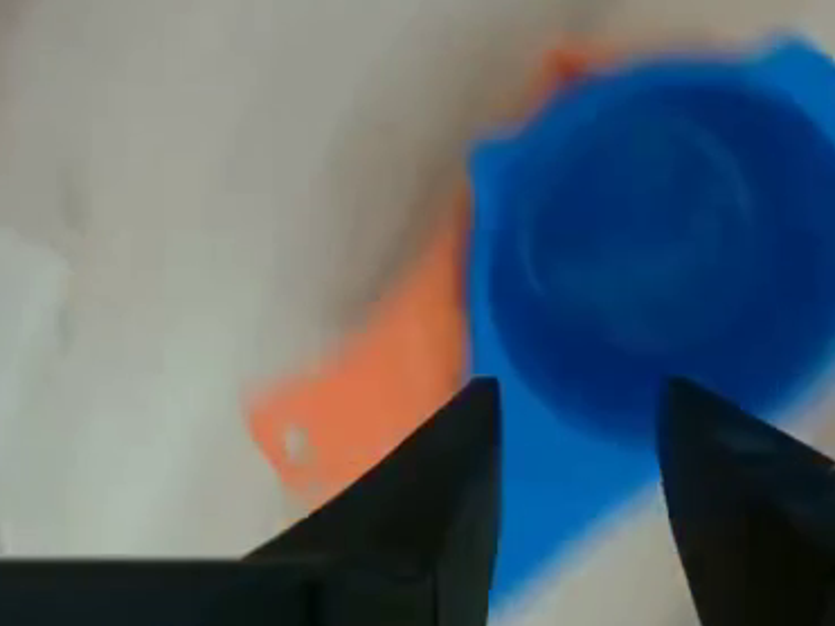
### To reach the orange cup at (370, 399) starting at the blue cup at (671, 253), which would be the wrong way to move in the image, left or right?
Right.

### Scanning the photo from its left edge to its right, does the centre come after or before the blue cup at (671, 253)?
Before.

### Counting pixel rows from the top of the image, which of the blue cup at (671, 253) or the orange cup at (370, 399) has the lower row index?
The blue cup.

